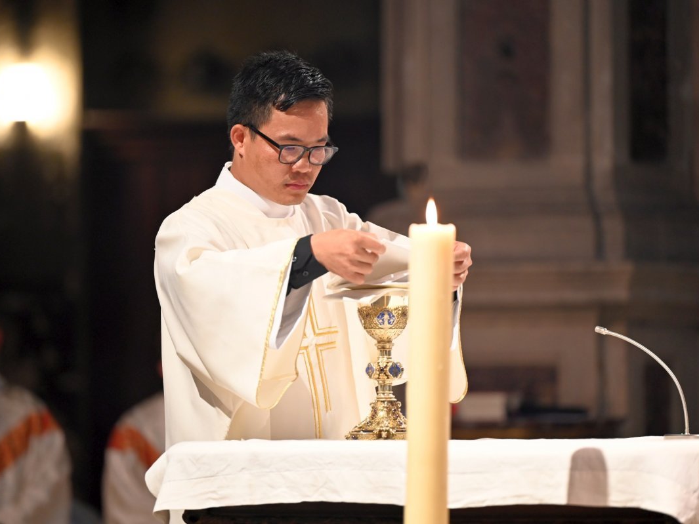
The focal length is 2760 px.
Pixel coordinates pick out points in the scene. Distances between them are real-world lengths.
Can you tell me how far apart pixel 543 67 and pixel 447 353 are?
10318 millimetres

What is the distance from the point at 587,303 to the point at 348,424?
7214 millimetres

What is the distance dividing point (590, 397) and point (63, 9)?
6.32 m

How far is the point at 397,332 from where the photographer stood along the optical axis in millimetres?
5782

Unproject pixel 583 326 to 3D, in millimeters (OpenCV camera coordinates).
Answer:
(1156, 318, 13663)

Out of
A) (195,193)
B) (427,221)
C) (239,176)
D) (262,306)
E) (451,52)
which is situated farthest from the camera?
(195,193)

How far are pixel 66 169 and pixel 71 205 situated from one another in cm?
24

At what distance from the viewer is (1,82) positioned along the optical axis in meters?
18.0

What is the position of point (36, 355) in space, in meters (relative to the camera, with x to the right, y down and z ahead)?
(-2.05, 0.62, 18.10)

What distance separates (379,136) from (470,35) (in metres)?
4.77

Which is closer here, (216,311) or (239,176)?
(216,311)

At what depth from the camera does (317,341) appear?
21.0ft

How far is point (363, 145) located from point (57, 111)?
2.08 m

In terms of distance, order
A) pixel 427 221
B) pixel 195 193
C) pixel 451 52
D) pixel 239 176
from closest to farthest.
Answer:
pixel 427 221
pixel 239 176
pixel 451 52
pixel 195 193

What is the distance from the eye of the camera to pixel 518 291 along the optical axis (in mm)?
13763

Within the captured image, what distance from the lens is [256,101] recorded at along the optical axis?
624cm

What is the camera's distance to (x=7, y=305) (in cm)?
1811

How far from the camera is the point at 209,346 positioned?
17.8ft

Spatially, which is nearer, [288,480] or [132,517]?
[288,480]

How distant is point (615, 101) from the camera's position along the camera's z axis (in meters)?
14.1

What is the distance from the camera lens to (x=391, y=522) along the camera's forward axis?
4.63 meters

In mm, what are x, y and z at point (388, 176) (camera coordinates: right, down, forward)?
(262, -578, 18689)

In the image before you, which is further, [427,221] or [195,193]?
[195,193]
